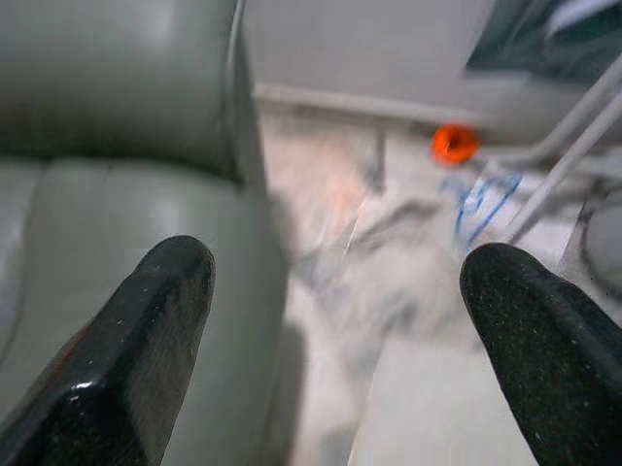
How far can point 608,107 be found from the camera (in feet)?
2.003

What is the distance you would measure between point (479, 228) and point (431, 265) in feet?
0.485

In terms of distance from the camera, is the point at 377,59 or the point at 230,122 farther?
the point at 377,59

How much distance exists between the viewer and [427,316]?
2.673ft

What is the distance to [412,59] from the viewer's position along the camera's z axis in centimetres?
82.5

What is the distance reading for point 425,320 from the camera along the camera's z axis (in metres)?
0.811

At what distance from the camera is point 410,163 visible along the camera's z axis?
980mm

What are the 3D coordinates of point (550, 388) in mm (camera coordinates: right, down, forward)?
(42, 28, 69)

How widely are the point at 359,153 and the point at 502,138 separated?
34.5cm

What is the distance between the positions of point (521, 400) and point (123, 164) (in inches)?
17.27

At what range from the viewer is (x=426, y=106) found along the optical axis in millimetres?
921

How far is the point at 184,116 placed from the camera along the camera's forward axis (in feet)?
1.249

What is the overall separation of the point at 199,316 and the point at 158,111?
33.5 cm

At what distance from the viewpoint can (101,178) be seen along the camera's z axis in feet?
1.383

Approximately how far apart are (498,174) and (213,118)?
2.573 feet

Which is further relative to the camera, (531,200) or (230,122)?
(531,200)

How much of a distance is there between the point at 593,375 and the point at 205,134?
15.35 inches

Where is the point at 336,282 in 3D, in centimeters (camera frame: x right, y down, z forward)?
(4.9, 10.8, 85.0)

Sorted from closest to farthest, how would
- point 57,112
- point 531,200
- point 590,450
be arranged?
point 590,450
point 57,112
point 531,200

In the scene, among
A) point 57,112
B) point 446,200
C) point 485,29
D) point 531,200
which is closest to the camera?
point 57,112

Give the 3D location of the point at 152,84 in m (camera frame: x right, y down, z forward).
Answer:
(-0.150, -0.137, 0.366)

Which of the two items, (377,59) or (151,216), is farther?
(377,59)

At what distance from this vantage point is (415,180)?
95.7 cm
